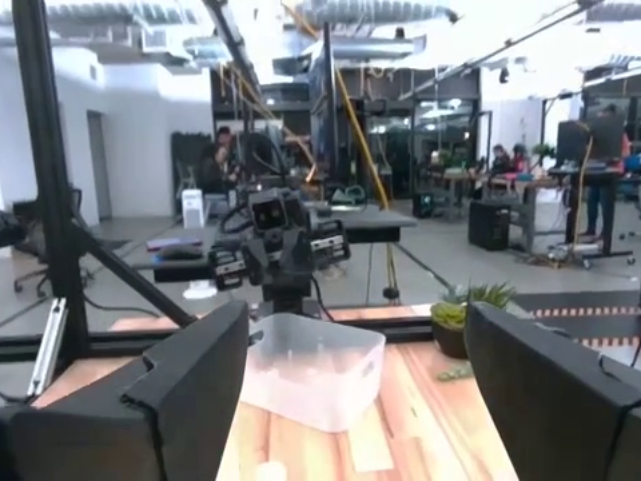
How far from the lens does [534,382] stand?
78mm

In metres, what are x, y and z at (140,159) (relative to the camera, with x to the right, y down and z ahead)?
(-2.126, -0.955, 5.130)

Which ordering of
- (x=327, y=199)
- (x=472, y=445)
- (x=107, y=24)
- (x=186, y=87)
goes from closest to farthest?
1. (x=472, y=445)
2. (x=327, y=199)
3. (x=107, y=24)
4. (x=186, y=87)

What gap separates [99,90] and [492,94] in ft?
15.01

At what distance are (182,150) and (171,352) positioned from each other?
5.34m

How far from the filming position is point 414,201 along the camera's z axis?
17.834 ft

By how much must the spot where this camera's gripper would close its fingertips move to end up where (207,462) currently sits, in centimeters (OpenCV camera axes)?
(-3.1, 2.1, -3.1)

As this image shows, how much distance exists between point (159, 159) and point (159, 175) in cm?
18.8

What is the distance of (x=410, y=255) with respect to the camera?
13.855ft

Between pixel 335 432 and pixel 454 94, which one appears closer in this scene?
pixel 335 432

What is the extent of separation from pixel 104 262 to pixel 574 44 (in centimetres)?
568.1

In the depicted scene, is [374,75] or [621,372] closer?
[621,372]

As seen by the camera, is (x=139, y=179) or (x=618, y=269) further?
(x=139, y=179)

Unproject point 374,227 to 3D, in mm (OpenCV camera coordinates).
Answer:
(149, -34, 1194)

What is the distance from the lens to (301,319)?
67.8 cm

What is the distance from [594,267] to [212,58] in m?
4.49

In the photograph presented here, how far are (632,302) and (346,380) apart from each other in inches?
134.50

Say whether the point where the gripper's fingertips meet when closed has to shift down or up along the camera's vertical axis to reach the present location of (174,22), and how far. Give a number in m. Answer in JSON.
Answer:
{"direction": "up", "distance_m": 2.137}

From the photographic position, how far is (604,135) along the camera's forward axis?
3.68 metres

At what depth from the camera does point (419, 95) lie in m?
5.25

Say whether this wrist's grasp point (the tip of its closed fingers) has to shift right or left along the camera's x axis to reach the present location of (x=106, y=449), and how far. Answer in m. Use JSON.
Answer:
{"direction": "left", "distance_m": 0.034}

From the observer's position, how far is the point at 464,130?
529.3 centimetres

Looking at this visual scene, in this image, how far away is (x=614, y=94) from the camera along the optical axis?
15.957 feet

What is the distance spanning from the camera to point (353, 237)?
3.938ft

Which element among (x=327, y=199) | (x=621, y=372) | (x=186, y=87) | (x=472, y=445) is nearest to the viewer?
(x=621, y=372)

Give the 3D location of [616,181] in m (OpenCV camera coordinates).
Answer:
(2.553, -0.512, 3.710)

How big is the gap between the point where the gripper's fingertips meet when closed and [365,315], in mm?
793
